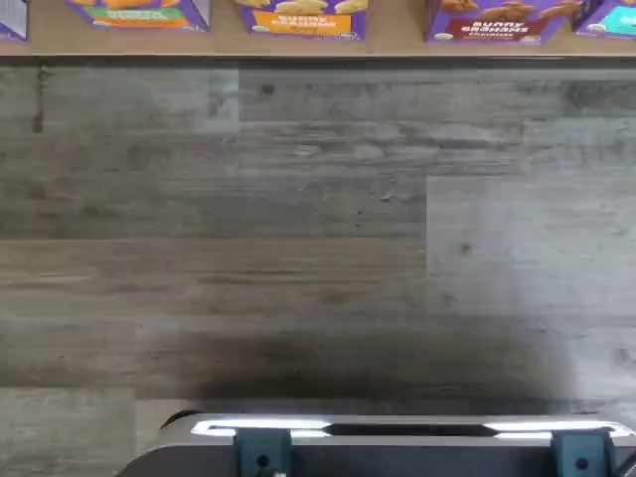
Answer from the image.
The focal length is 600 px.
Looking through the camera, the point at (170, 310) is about 31.6 inches away.
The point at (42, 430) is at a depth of 31.8 inches.
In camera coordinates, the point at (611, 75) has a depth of 31.0 inches.
